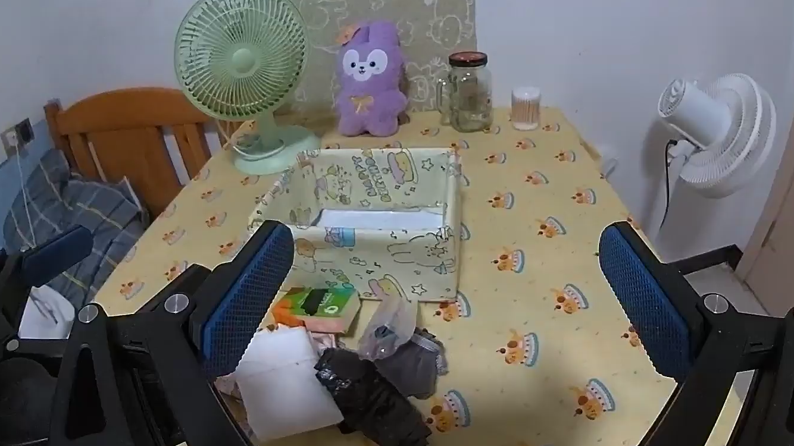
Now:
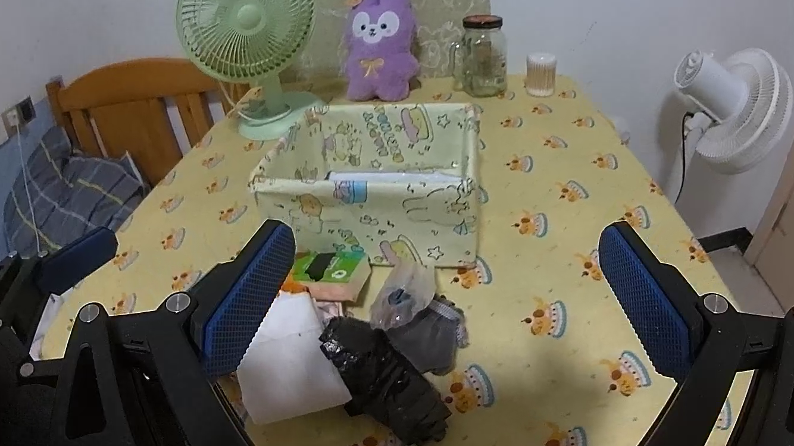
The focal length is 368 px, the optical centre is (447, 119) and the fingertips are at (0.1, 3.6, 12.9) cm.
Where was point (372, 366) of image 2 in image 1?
[362, 391]
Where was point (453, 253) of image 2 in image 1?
[435, 290]
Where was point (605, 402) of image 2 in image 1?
[571, 424]
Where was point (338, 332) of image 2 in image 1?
[331, 362]
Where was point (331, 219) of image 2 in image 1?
[324, 260]
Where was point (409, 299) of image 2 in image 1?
[392, 334]
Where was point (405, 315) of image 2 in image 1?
[388, 348]
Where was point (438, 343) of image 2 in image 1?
[420, 371]
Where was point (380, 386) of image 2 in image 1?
[368, 408]
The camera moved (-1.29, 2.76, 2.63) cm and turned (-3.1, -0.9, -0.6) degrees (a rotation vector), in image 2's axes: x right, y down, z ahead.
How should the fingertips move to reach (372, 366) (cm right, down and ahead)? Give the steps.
In image 1: (362, 391)
Lens distortion: too large to triangulate
Depth by eye ≈ 18.3 cm
Right of the camera ≈ -4.5 cm
Down from the camera ≈ 15.0 cm
Offset = (right, down, depth) - fingertips = (-4.5, 15.0, 18.3) - (0.1, 3.6, 12.9) = (-4.6, 11.4, 5.4) cm
Between the fingers? no
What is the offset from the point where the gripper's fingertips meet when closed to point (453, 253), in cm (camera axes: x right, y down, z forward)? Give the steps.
In image 1: (435, 290)
Lens distortion: too large to triangulate
Depth by eye ≈ 30.0 cm
Right of the camera ≈ 0.6 cm
Down from the camera ≈ 11.5 cm
Offset = (right, down, depth) - fingertips = (0.6, 11.5, 30.0) - (0.1, 3.6, 12.9) = (0.5, 7.9, 17.1) cm
Between the fingers? no
